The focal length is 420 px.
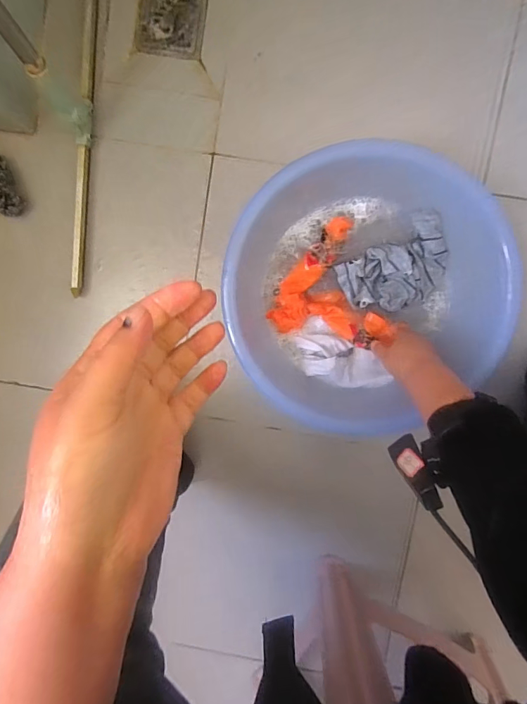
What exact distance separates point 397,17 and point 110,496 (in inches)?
29.94

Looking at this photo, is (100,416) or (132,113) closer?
(100,416)

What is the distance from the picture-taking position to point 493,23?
58.5 centimetres

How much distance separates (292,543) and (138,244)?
54.6 cm

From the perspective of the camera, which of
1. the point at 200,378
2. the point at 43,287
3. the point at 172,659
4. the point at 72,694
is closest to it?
the point at 72,694

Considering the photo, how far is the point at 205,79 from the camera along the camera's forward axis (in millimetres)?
611

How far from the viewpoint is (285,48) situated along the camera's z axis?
616 mm

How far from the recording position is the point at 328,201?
60.6 cm

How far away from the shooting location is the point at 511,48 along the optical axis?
576 millimetres

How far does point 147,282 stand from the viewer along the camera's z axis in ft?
2.146

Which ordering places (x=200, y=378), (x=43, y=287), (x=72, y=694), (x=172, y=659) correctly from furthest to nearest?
(x=43, y=287) → (x=172, y=659) → (x=200, y=378) → (x=72, y=694)

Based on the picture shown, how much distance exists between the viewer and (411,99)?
0.629 metres

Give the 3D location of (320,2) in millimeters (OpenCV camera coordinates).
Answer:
(85, -520, 612)

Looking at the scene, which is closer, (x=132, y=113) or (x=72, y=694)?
(x=72, y=694)

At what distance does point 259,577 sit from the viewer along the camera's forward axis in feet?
2.226

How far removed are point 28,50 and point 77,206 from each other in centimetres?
20.2

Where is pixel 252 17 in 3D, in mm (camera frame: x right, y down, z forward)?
(-16, -488, 600)

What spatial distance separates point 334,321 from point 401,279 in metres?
0.111

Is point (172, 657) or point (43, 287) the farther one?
point (43, 287)

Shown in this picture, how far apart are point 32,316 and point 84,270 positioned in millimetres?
121

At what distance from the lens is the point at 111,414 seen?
0.183 metres

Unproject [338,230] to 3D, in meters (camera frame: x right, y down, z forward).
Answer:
(0.108, -0.177, 0.604)

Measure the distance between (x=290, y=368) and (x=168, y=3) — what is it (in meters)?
0.569
